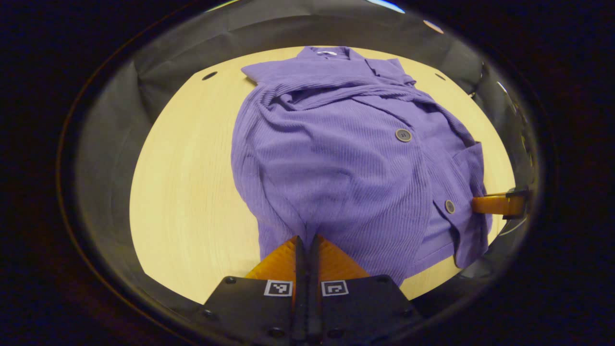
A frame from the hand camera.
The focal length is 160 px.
1. Compare the depth of the point at column 343, row 108 and the point at column 395, row 182; which is closer to the camera?
A: the point at column 395, row 182 B: the point at column 343, row 108
A
2. How far are the point at column 399, row 205 and the point at column 395, row 182 from each other?
A: 0.030 meters B: 0.014 meters
A
3. Find the depth of the point at column 407, row 154.
A: 0.166 meters B: 0.099 meters
A
4. Guess how far the point at column 417, row 195 is from the lens.
A: 0.470 meters B: 0.261 meters C: 0.145 meters
C
